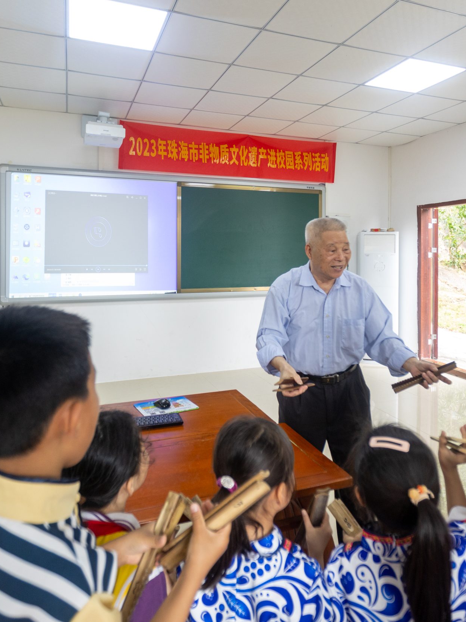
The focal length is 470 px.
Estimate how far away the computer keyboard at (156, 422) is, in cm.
200.0
